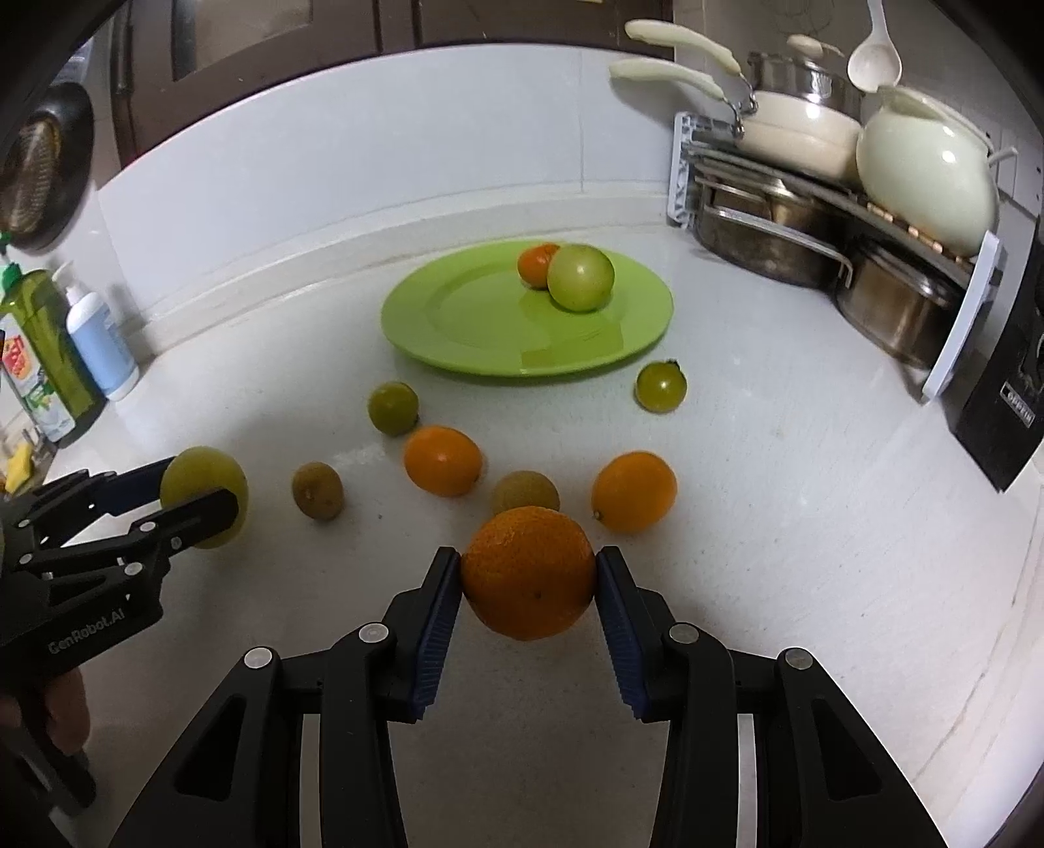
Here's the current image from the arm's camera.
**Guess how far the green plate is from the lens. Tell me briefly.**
Maybe 0.282m.

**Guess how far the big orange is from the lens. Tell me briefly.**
Maybe 0.102m.

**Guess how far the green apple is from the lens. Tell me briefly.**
Maybe 0.259m.

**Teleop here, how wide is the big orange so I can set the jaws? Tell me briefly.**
0.037m

